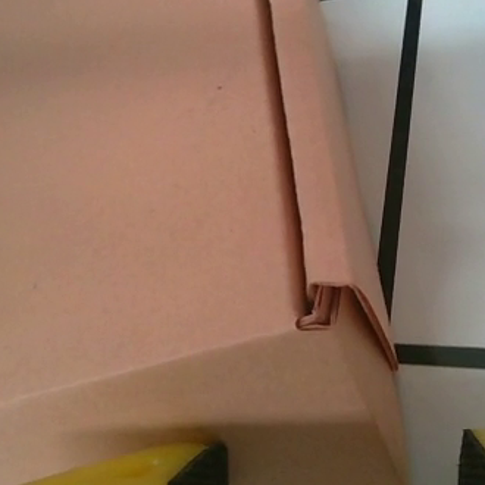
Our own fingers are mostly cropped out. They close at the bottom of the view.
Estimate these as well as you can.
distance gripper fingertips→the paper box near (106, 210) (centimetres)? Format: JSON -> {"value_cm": 5.4}
